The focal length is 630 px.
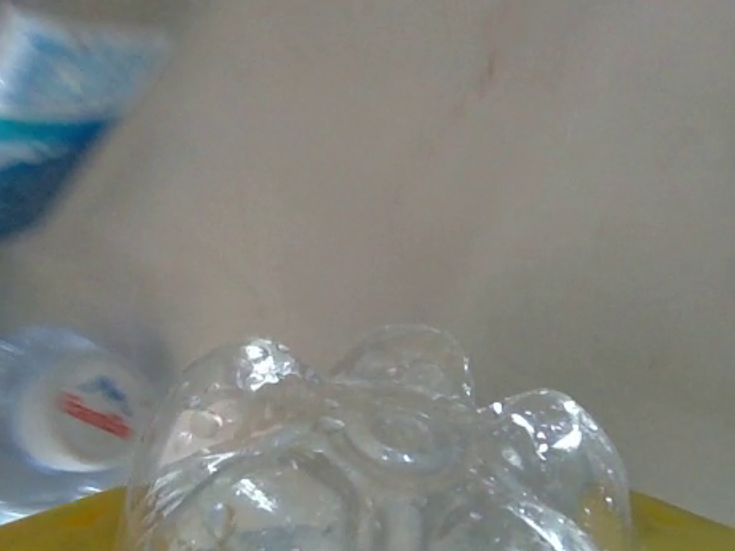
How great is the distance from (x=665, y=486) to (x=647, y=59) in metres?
0.076

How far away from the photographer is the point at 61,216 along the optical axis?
0.205 metres

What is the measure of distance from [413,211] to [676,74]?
54mm

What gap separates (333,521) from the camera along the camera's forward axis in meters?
0.068

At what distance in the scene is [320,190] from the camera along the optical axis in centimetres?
14.6

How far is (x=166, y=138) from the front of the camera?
17.1 centimetres

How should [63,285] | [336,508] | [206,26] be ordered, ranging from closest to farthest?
1. [336,508]
2. [206,26]
3. [63,285]

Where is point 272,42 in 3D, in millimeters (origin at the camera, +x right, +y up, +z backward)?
(-22, 54, -146)

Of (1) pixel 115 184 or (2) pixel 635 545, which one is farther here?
(1) pixel 115 184

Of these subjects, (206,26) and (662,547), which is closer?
(662,547)

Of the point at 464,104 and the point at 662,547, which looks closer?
the point at 662,547

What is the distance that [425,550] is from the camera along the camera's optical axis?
2.66 inches

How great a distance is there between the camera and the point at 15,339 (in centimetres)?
18.0

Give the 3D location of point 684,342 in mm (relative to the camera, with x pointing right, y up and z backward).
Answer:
(55, -12, -109)

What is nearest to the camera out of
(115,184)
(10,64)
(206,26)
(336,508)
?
(336,508)

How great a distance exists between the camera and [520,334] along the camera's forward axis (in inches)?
4.93

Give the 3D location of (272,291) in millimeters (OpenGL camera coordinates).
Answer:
(-24, -4, -160)

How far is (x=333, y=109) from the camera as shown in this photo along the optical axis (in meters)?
0.140

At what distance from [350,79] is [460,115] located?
27mm

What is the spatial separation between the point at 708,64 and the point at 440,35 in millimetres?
48

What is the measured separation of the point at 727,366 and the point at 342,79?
0.307 feet

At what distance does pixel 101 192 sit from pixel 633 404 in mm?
159

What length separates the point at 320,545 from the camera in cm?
6.7
